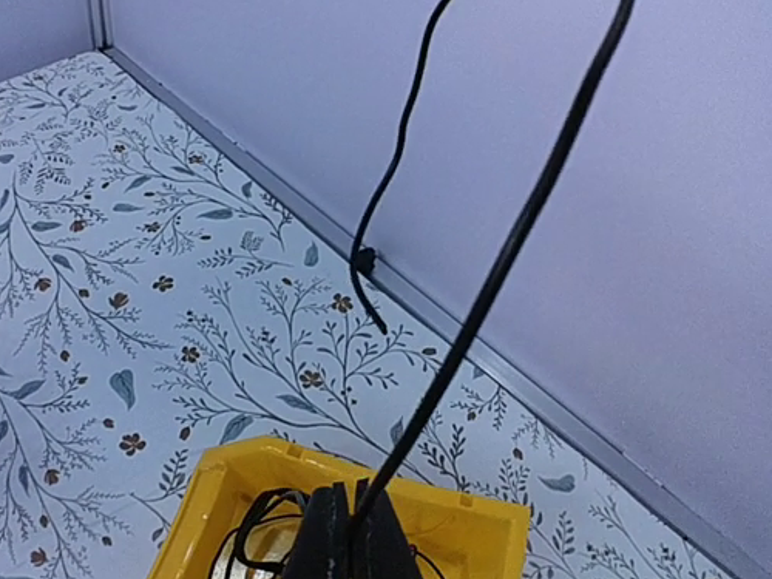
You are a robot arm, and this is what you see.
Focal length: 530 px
How far ahead along the tool axis is the yellow bin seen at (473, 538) from the TCP, in mm? Just the number. -> 89
Which way is the yellow bin from the gripper, left or right? -> right
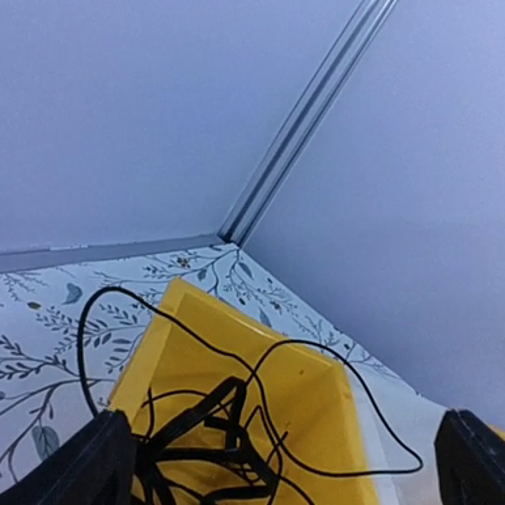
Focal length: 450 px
How far ahead along the tool axis is the yellow bin seen at (306, 383) from the TCP, in mm? Just the number. -> 122
Which way is the yellow bin seen at (306, 383) from the gripper, left or right? -> right
